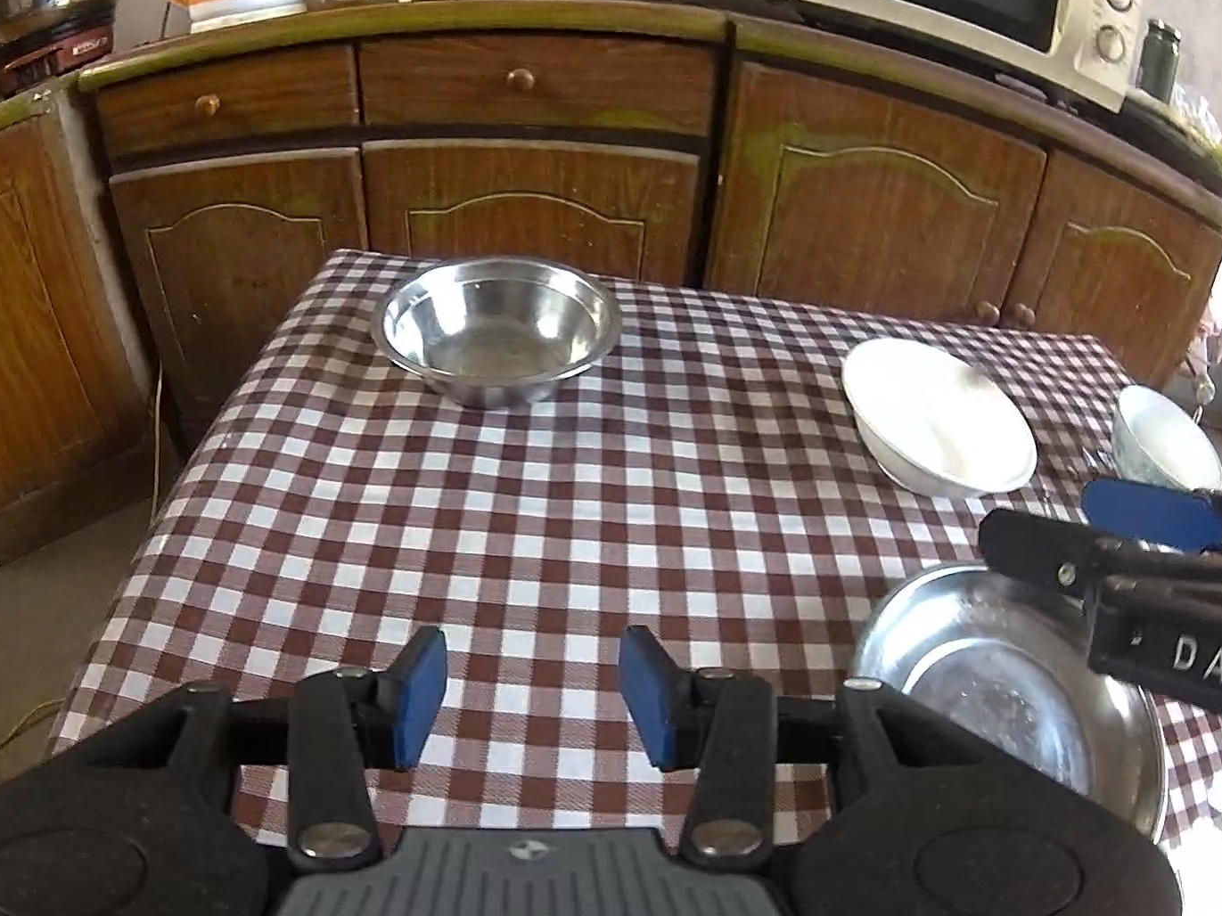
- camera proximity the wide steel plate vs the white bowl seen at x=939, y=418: wide steel plate
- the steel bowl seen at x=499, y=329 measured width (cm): 16.7
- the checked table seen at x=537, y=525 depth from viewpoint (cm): 37.5
